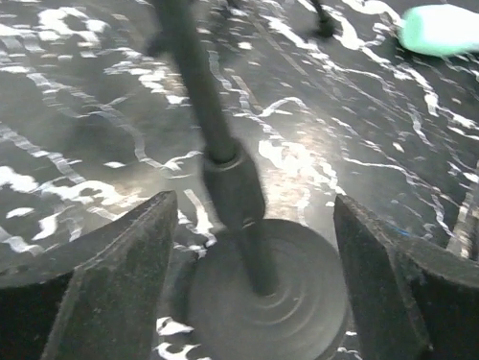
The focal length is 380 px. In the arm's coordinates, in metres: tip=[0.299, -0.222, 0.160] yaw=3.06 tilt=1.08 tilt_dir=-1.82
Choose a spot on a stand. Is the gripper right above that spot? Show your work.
Stand: at (267, 314)
Where the gripper would land: (249, 203)
Gap right in the picture ≈ 0.034 m
Gap up in the picture ≈ -0.063 m
Picture right, in the arm's axes = (cos(yaw), sin(yaw)) = (cos(3.06), sin(3.06)) = (-0.997, 0.082)
Picture up, in the arm's axes = (-sin(yaw), cos(yaw)) = (-0.082, -0.997)
Move = gap right × picture right + gap up × picture up = 0.034 × (-0.997, 0.082) + (-0.063) × (-0.082, -0.997) = (-0.029, 0.066) m
Goal = tip + move = (0.299, -0.222) + (-0.029, 0.066) = (0.270, -0.156) m
Distance to move = √((-0.029)² + 0.066²) = 0.072 m
Lined up (within 0.02 m)? 0.072 ≥ 0.02, so no
